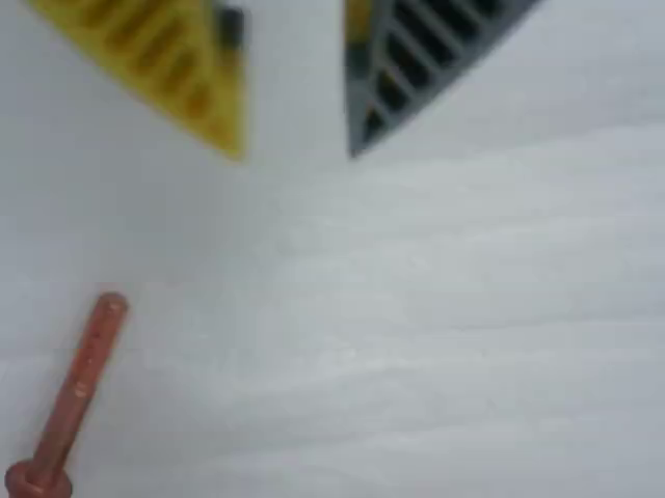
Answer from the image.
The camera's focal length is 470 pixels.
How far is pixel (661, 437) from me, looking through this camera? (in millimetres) 212 mm
